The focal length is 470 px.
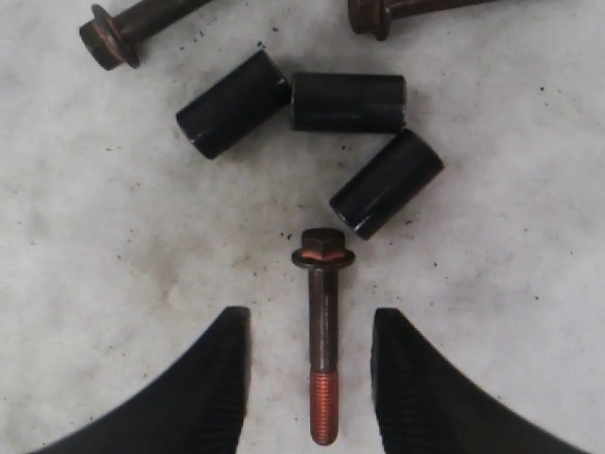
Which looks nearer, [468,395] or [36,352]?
[468,395]

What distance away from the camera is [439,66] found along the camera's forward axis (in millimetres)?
150

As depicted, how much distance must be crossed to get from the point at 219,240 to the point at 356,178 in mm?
51

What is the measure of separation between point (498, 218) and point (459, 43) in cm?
5.8

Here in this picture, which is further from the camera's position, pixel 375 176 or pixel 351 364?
pixel 351 364

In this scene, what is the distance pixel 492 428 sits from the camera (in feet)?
0.218

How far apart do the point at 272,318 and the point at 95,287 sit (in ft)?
0.203

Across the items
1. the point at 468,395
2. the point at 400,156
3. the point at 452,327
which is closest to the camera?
the point at 468,395

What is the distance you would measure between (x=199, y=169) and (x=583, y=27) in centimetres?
13.0

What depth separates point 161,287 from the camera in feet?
0.529

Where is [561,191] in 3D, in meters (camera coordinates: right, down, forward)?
(0.085, -0.005, 0.155)

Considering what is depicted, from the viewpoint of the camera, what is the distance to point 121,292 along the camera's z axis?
0.530ft

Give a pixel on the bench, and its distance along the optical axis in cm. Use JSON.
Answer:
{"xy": [95, 235], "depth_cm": 15.9}

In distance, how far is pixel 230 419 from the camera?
0.093m

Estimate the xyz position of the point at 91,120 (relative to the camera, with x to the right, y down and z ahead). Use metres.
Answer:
(-0.069, -0.028, 0.154)

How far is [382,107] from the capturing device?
5.42 inches

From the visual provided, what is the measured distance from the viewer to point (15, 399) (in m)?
0.168

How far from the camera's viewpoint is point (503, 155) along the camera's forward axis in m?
0.154
